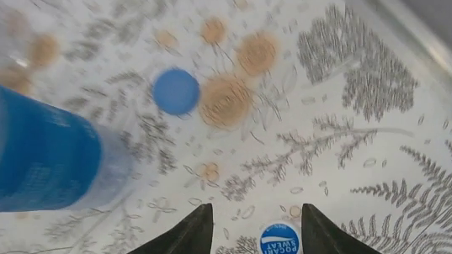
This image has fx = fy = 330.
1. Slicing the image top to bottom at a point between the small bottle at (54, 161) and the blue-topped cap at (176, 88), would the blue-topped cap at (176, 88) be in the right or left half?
right
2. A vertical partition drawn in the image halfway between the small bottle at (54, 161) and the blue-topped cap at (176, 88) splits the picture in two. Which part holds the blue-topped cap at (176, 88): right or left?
right
